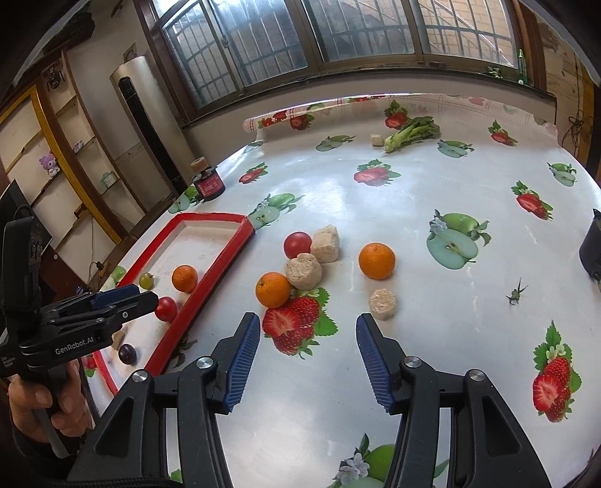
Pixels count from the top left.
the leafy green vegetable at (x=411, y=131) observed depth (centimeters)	37.9
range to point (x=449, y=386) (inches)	2.5
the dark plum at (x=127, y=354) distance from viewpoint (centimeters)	21.3
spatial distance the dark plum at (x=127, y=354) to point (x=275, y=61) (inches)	71.7
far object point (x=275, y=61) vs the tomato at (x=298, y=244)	point (x=275, y=61)
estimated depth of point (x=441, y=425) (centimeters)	11.5
